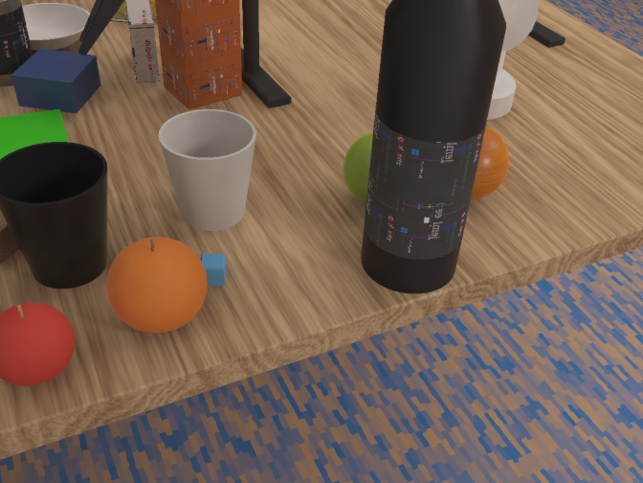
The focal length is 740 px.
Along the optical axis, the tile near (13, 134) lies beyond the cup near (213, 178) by 150mm.
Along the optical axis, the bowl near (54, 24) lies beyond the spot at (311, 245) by 325mm.
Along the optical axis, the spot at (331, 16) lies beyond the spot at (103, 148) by 301mm.
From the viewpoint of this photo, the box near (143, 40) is 882mm away.
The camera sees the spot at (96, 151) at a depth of 618mm.
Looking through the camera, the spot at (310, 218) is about 720mm away.
